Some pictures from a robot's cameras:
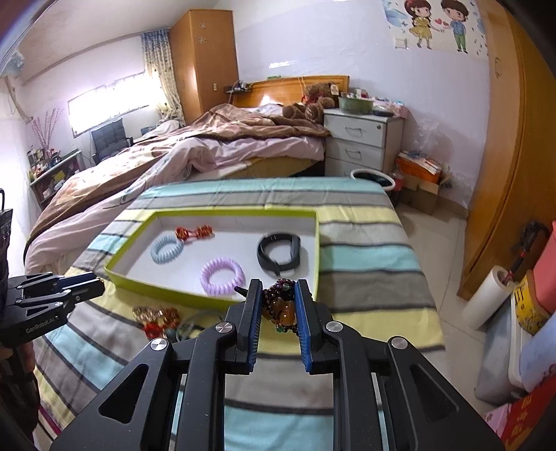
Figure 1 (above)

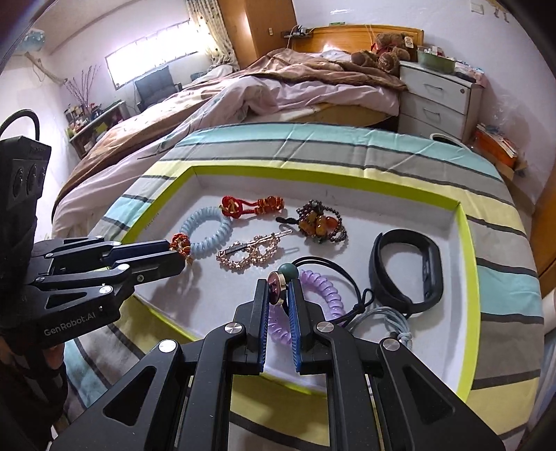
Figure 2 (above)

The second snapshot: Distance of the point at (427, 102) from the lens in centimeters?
Around 69 cm.
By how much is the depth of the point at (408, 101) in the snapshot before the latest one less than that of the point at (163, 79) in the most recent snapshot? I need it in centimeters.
70 cm.
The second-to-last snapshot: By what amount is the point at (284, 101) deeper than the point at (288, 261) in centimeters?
Around 148 cm.
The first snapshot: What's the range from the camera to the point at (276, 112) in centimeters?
Around 155 cm.
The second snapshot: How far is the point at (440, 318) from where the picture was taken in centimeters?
Around 10 cm.
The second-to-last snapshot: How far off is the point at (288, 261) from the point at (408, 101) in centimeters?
Around 152 cm.
